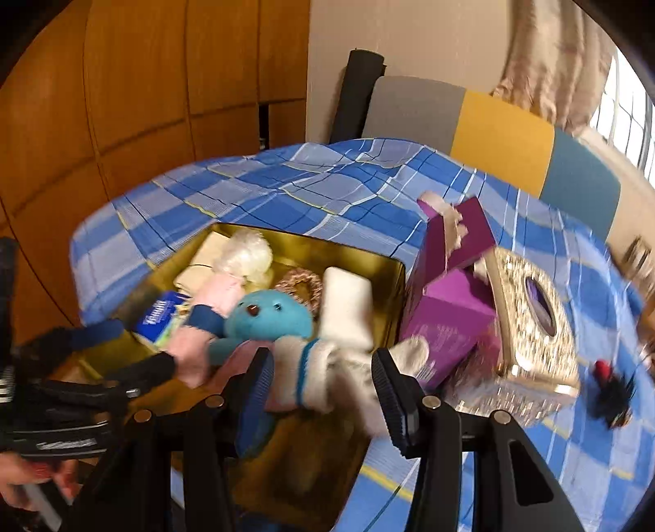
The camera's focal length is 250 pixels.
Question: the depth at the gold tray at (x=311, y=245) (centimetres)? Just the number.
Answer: 31.7

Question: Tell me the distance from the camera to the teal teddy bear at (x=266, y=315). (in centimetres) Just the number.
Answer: 19.5

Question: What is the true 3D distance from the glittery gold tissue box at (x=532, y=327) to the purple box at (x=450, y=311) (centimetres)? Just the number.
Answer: 8.5

